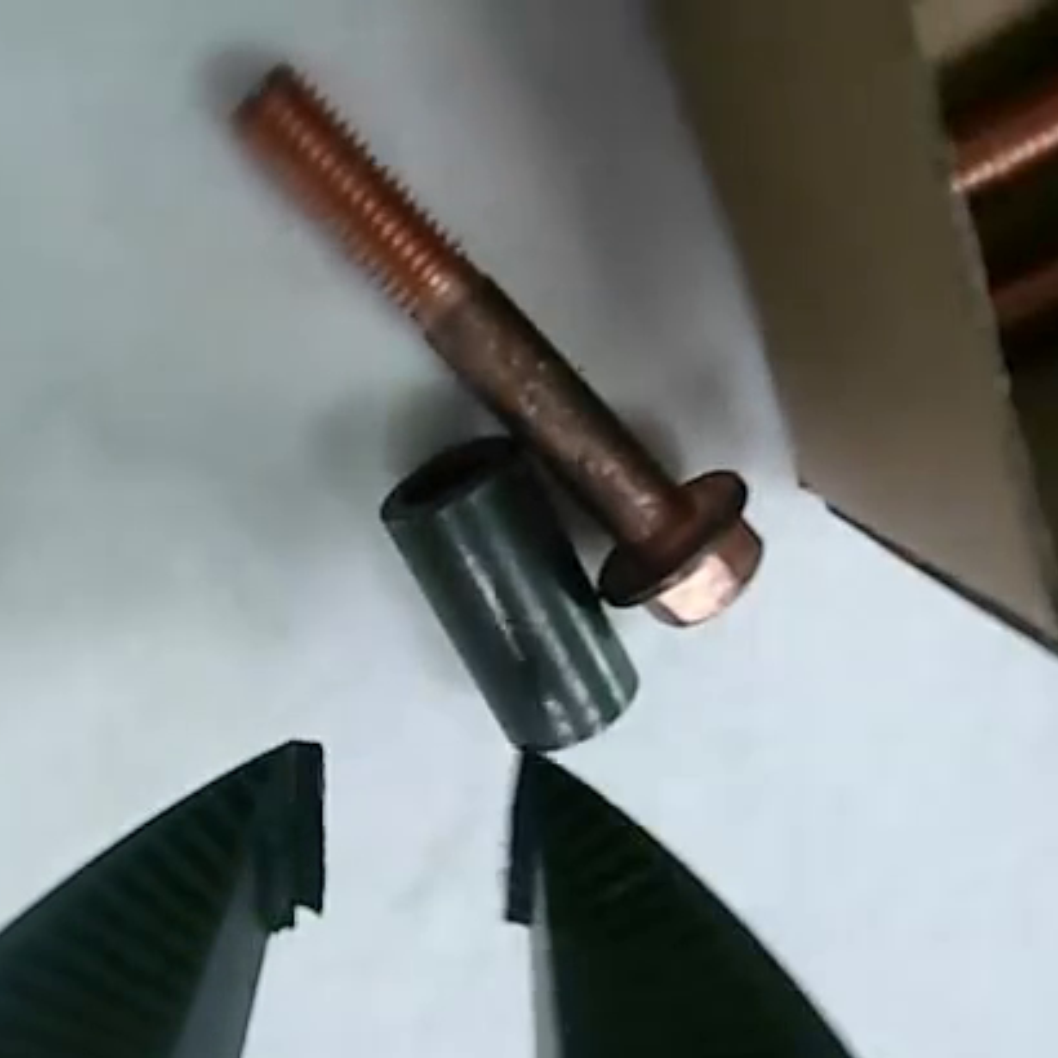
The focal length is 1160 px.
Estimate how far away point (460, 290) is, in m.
0.124
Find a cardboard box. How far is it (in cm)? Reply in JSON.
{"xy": [850, 287], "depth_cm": 11.0}
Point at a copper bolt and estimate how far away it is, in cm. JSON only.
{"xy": [476, 323], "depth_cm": 12.5}
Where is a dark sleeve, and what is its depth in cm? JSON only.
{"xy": [507, 592], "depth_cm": 13.0}
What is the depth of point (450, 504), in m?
0.127
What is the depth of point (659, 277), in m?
0.135
